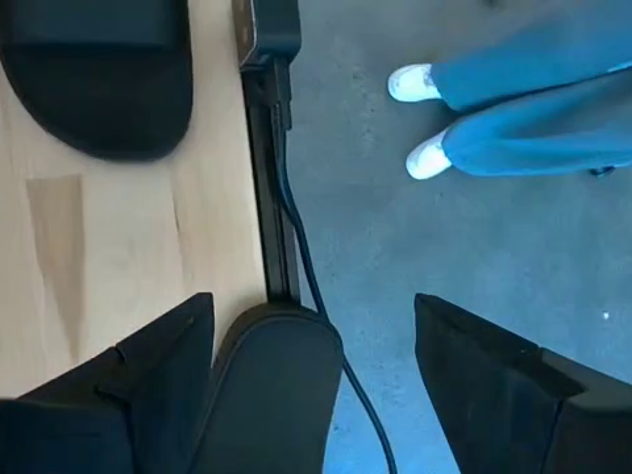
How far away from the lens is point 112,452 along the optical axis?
0.166 ft

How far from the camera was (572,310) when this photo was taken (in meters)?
1.468

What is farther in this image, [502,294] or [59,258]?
[502,294]

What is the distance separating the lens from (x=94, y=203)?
24.5 centimetres

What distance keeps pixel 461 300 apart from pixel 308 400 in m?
1.156

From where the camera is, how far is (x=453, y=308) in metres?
0.098

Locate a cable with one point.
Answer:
(282, 198)

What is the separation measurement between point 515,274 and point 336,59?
2.808 ft

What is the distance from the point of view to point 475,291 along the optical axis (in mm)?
1346

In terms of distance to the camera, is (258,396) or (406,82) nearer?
(258,396)

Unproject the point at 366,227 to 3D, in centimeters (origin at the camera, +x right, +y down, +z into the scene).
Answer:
(14.0, -2.8, 122.8)

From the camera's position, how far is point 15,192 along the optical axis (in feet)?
0.763

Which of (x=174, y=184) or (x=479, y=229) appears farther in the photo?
(x=479, y=229)

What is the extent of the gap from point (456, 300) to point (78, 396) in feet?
4.468

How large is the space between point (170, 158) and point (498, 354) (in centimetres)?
22.9

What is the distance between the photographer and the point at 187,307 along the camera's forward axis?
9.2 cm

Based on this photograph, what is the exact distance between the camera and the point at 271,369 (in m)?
0.260

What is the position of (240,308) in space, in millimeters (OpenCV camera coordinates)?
(-50, 47, 277)
